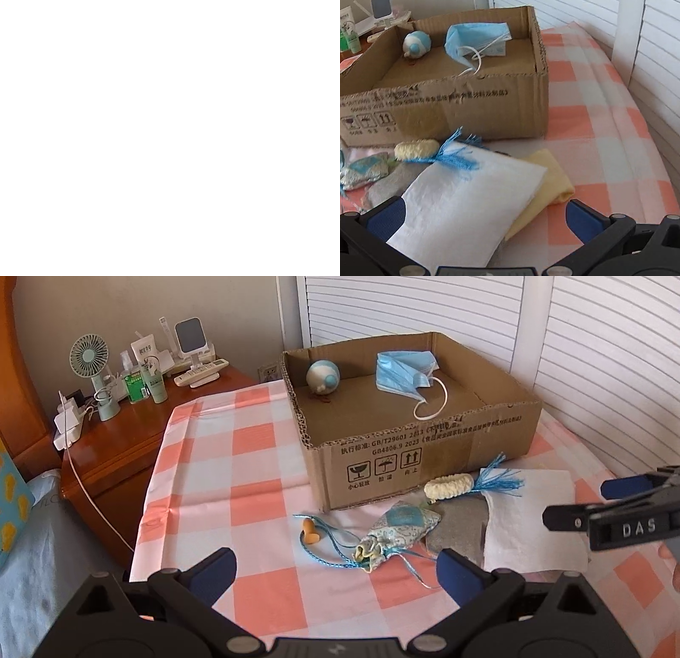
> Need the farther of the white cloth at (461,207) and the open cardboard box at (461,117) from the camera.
The open cardboard box
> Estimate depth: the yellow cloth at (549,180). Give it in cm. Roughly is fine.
Approx. 19 centimeters
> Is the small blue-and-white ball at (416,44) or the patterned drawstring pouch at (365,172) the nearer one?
The patterned drawstring pouch
